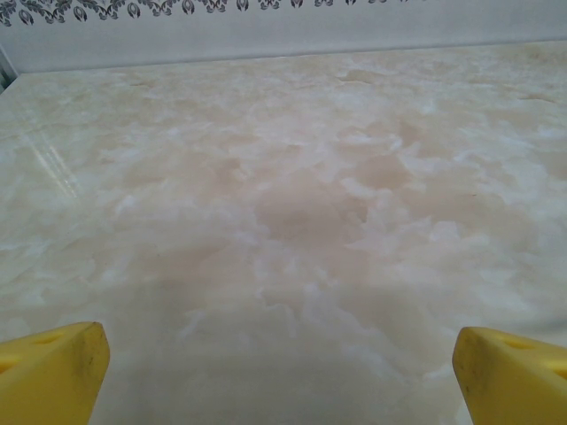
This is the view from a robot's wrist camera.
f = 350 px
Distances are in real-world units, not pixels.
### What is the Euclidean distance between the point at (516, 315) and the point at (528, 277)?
27 millimeters

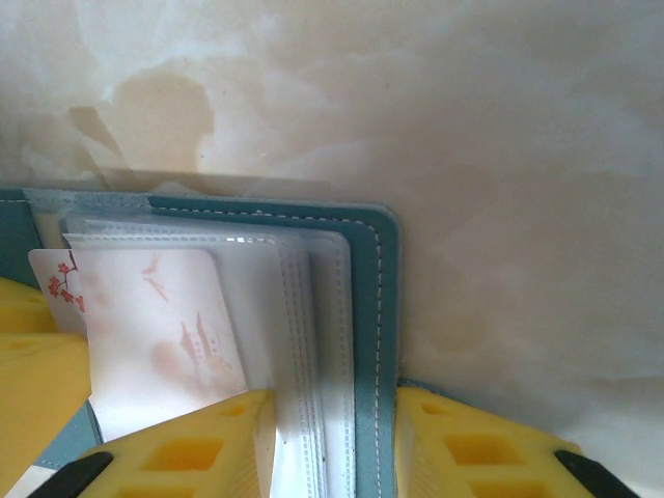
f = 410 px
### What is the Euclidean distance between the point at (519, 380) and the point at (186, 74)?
91 millimeters

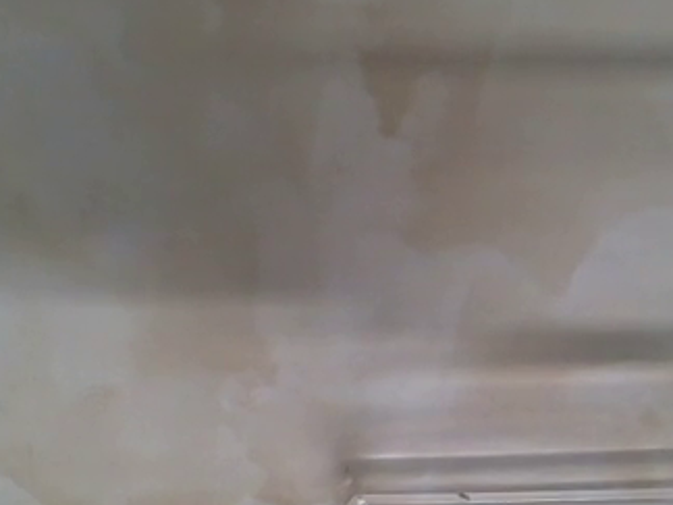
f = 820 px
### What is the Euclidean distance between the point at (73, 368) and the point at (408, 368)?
54 millimeters

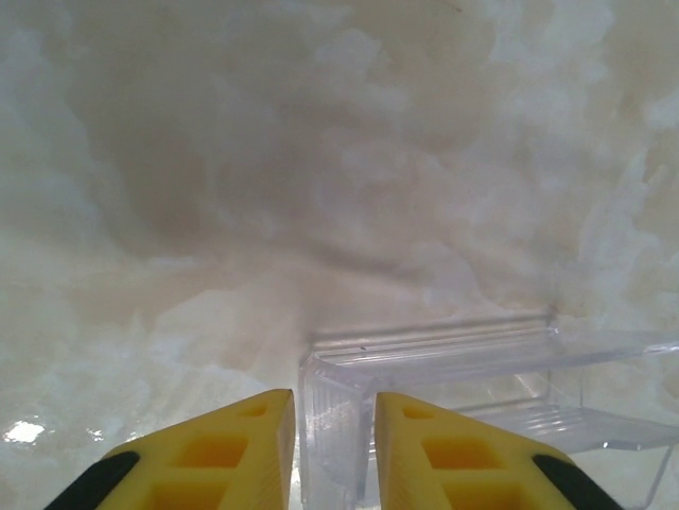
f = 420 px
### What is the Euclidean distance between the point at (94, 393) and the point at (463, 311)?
128 millimeters

